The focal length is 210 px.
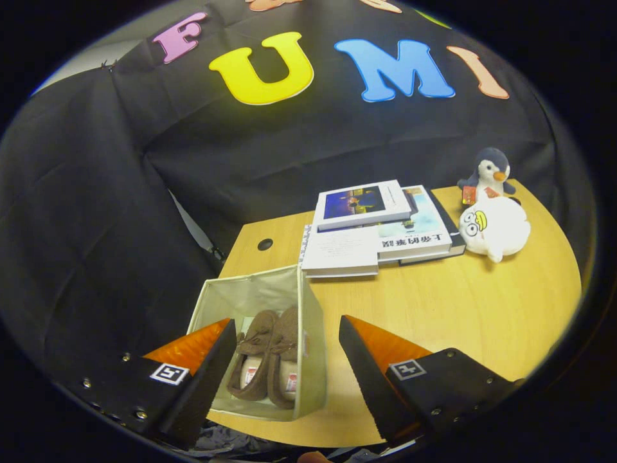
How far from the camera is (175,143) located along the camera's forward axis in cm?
69.0

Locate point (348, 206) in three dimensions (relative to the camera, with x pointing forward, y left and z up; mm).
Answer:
(558, -107, 76)

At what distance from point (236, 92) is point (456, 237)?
0.834 m

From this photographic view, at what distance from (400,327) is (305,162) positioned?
663mm

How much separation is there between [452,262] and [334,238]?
30.1 cm

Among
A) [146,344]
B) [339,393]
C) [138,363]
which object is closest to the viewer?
[138,363]

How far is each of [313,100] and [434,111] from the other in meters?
0.421

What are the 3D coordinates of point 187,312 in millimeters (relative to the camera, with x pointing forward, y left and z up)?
(819, 567, -441)

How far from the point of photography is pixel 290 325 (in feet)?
1.221

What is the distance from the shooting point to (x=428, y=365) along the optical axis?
0.064 meters

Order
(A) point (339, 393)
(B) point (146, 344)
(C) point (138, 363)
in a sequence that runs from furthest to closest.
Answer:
(B) point (146, 344), (A) point (339, 393), (C) point (138, 363)

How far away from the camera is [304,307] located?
0.941 ft

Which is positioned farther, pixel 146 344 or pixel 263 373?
pixel 146 344

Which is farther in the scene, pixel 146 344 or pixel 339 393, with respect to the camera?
pixel 146 344

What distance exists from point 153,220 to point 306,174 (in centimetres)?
69.1

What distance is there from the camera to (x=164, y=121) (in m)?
0.609

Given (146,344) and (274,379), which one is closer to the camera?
(274,379)

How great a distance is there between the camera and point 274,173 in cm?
78.0

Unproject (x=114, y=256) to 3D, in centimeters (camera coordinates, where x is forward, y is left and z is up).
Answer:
(53.5, 71.7, -9.8)

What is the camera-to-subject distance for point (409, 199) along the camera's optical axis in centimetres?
53.9

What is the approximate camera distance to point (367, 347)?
9.7 centimetres

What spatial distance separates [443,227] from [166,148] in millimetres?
1045

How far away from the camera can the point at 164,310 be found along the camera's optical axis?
2.292ft
